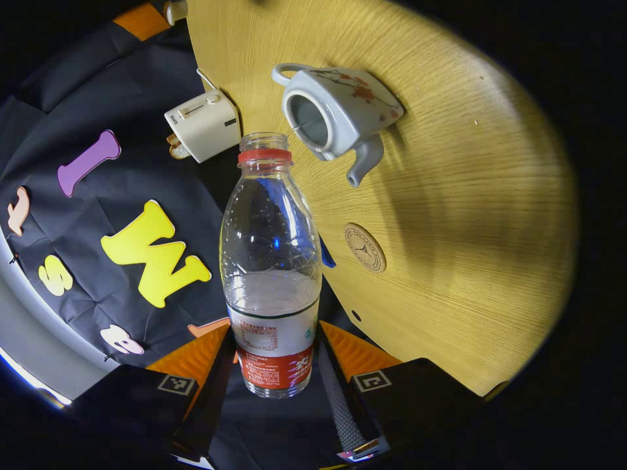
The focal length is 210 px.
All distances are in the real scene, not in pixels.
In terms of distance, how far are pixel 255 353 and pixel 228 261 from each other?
0.211 ft

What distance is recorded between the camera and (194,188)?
0.53 m

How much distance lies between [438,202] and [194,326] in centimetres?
83.1

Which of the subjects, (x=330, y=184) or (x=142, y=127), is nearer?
(x=330, y=184)

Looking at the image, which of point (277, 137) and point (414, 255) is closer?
point (277, 137)

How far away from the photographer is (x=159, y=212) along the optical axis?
49.9cm

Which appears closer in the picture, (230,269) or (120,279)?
(230,269)

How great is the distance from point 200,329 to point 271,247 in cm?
77.4

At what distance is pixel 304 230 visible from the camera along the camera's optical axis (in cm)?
10.6

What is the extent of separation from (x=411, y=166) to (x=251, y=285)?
19.0 centimetres

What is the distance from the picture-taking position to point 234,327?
0.341 feet

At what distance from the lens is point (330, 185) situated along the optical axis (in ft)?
1.15

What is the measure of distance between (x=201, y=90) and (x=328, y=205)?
0.64 meters

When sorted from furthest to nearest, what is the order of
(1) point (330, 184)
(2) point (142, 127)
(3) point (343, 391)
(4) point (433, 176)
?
(2) point (142, 127) > (1) point (330, 184) > (4) point (433, 176) > (3) point (343, 391)

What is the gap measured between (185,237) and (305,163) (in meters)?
0.44

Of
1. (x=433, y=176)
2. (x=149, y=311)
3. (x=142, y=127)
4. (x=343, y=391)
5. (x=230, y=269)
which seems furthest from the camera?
(x=149, y=311)

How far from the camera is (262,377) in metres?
0.10

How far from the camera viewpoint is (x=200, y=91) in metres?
0.47

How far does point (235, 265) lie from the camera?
9.7cm

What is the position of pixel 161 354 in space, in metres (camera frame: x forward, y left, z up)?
(0.612, 0.661, -0.634)

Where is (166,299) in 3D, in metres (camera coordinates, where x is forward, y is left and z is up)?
(0.570, 0.510, -0.262)

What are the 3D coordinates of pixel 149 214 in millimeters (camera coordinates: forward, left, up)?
(489, 489, 76)

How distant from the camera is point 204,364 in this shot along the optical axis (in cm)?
7.6
